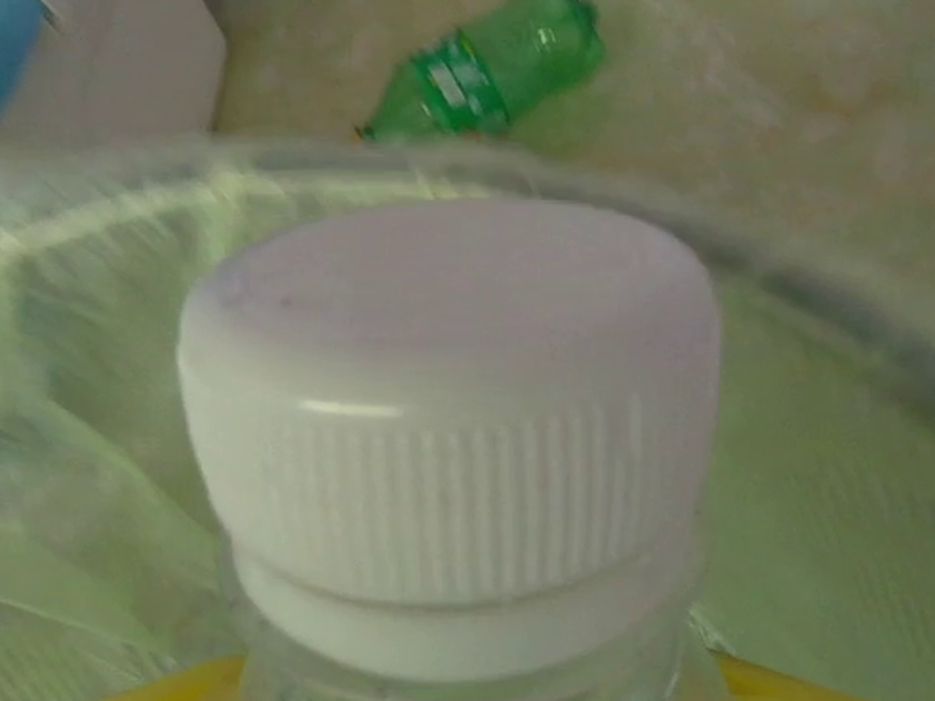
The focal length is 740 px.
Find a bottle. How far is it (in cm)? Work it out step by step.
Location: (536, 46)
Edge pixels: (453, 33), (510, 123)
Apparent size = √((510 - 453)² + (123 - 33)²) = 107 px
Physical size ≈ 5.6 cm
Depth = focal length × physical size / apparent size = 740 × 5.6 / 107 = 38.7 cm
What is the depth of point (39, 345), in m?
0.131
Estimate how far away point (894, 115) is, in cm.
37.8
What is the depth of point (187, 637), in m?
0.209
